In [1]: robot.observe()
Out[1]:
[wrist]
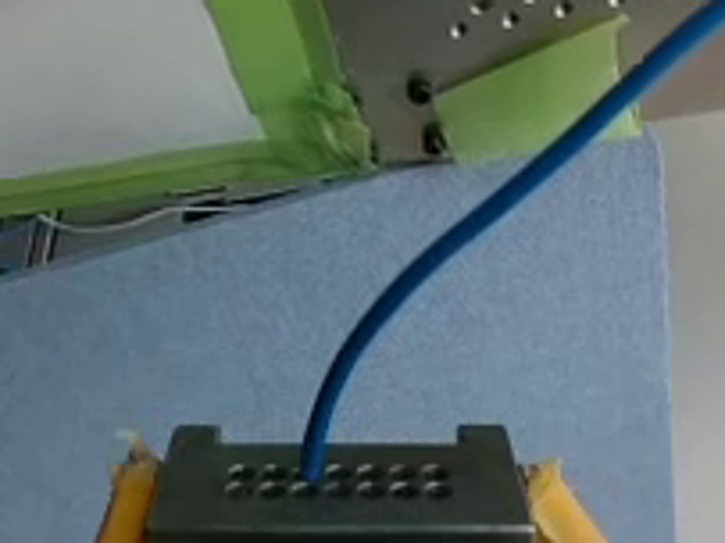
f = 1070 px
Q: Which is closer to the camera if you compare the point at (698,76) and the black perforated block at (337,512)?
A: The black perforated block at (337,512).
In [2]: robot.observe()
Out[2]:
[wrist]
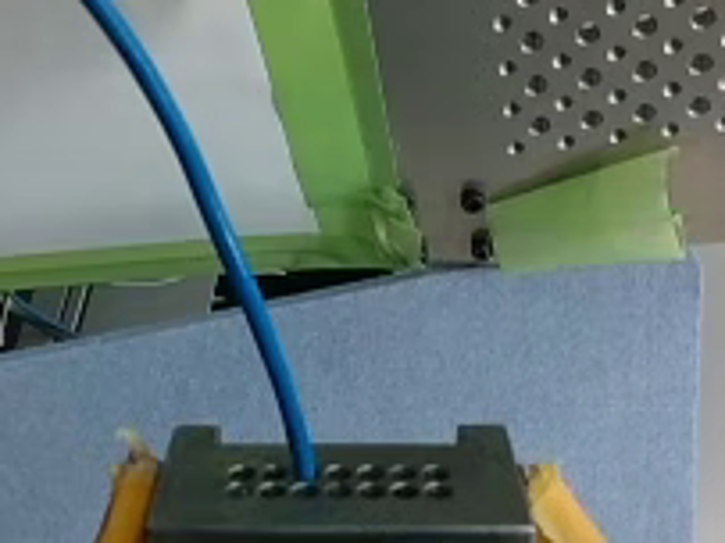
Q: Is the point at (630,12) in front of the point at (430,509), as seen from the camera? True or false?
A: False.
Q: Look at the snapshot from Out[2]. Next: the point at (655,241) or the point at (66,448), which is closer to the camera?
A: The point at (655,241).
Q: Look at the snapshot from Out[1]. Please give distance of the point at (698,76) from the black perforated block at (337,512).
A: 15.1 inches.
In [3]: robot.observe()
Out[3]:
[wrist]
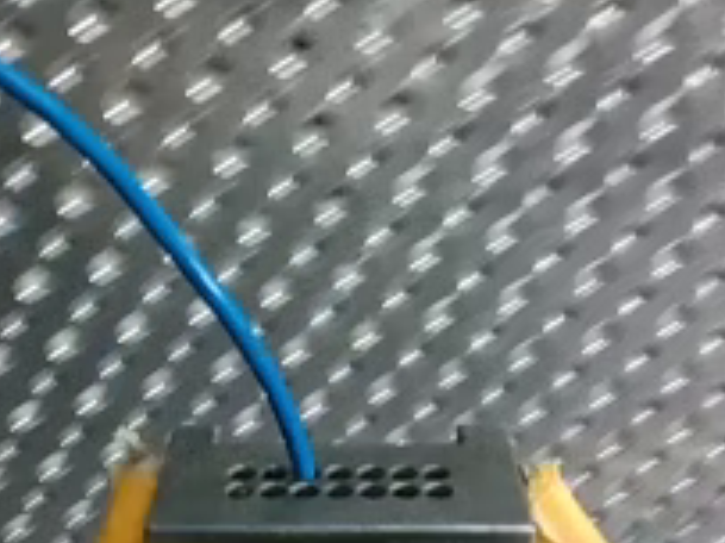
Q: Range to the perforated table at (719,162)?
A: 10.7 inches.
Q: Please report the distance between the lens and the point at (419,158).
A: 10.4 inches.
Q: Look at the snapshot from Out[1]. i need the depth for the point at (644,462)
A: 25.7 inches.
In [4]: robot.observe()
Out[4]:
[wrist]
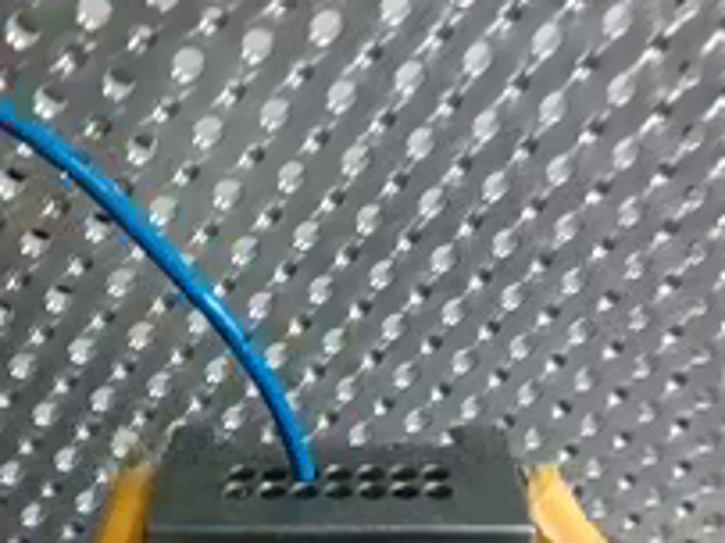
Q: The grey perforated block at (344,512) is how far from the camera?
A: 4.5 inches.
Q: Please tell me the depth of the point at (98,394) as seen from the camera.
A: 14.0 inches.
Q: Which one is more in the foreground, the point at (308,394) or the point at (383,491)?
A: The point at (383,491).
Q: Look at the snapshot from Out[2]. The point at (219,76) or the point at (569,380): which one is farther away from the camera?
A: The point at (569,380).
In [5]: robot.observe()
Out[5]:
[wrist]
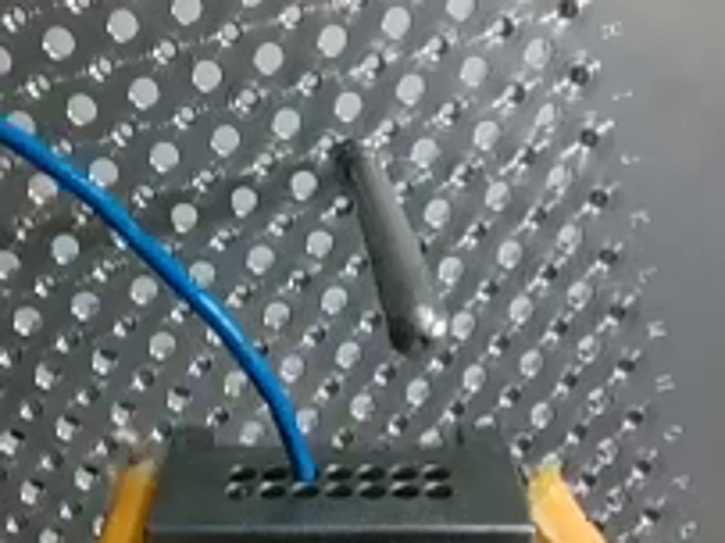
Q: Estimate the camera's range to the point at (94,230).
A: 13.6 inches.
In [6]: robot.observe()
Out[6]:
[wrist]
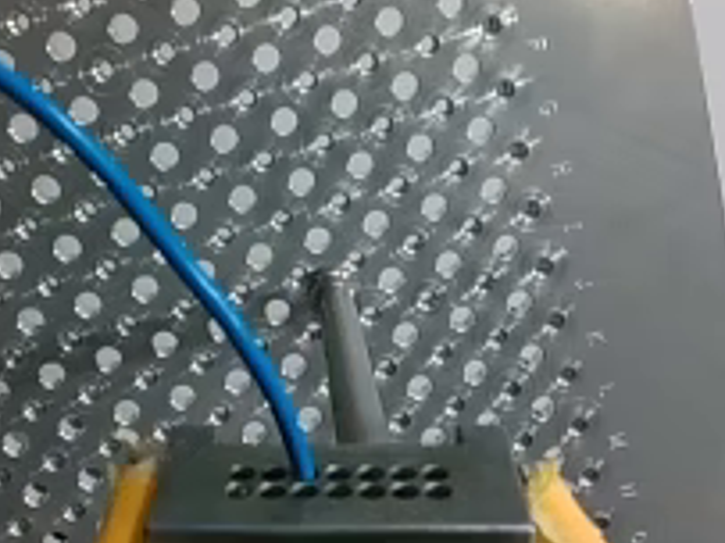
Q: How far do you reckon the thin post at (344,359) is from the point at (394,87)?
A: 4.2 inches.
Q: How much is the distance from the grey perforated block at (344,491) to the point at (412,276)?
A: 9.7 inches.
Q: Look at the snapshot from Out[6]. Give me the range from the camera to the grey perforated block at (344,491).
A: 4.7 inches.
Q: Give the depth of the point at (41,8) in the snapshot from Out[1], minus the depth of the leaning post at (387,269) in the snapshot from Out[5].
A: 8.0 inches.
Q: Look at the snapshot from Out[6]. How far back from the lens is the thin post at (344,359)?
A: 11.0 inches.
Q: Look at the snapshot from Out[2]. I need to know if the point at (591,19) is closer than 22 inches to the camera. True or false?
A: True.
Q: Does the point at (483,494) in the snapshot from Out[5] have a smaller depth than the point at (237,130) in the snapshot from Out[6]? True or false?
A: True.
